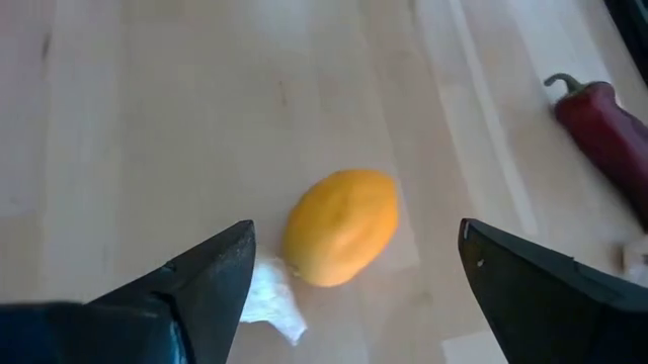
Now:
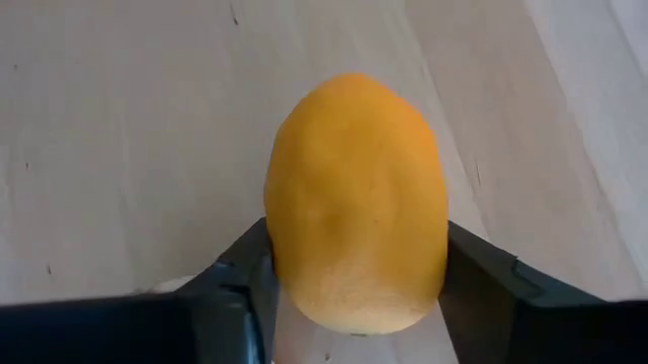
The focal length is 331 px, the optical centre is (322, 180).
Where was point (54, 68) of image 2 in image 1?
[164, 108]
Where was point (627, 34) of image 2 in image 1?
[496, 145]
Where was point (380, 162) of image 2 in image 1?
[371, 189]
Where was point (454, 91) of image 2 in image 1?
[406, 161]
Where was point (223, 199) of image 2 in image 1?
[267, 204]
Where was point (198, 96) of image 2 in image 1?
[258, 141]
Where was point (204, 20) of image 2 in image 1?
[265, 96]
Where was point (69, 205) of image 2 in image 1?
[164, 196]
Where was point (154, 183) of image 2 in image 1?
[223, 189]
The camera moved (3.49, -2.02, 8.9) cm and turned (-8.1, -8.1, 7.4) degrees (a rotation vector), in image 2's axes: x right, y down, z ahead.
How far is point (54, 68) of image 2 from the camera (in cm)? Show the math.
Same point in image 1: (164, 108)
Lens distortion: small
Corrected for the turn = (164, 108) rotated by (8.1, 8.1, -7.4) degrees = (203, 81)
Parallax in x = 203 - 54 = 149 px
Pixels from centre = 203 - 322 = -119 px
Depth = (focal length * move right - pixels from centre * move ahead) / parallax = (331 * 3.49 - (-119) * 8.9) / 149 = (1155.19 - (-1059.1)) / 149 = 2214.29 / 149 = 14.9 cm
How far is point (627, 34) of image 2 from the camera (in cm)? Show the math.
Same point in image 1: (496, 145)
Lens distortion: small
Corrected for the turn = (496, 145) rotated by (8.1, 8.1, -7.4) degrees = (558, 63)
Parallax in x = 558 - 627 = -69 px
Pixels from centre = 558 - 322 = 236 px
Depth = (focal length * move right - pixels from centre * move ahead) / parallax = (331 * 3.49 - 236 * 8.9) / (-69) = (1155.19 - 2100.4) / (-69) = -945.21 / (-69) = 13.7 cm
